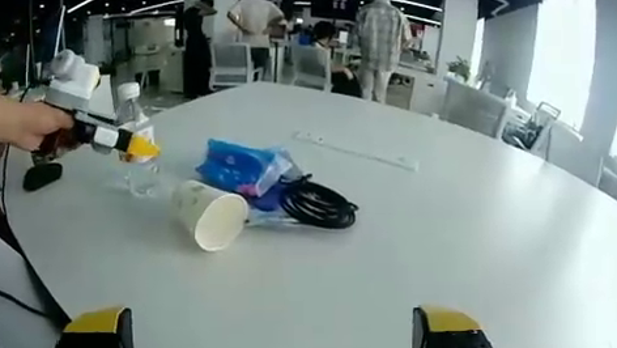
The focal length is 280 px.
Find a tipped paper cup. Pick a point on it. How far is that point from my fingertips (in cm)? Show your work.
Where the fingertips would meet: pixel (293, 306), depth ≈ 12.8 cm
Tipped paper cup: pixel (208, 213), depth ≈ 30.3 cm
Forward = object depth - fingertip depth = 30.3 - 12.8 = 17.5 cm
Right of the fingertips ≈ -8.1 cm
Down from the fingertips ≈ -3.3 cm
Distance = √(forward² + right² + down²) = √(17.5² + (-8.1)² + (-3.3)²) = 19.6 cm
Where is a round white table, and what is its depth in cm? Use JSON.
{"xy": [477, 250], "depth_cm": 32.7}
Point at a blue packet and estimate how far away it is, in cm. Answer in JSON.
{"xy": [241, 166], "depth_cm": 43.5}
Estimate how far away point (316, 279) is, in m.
0.29
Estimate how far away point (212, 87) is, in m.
2.85
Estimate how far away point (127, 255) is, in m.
0.30
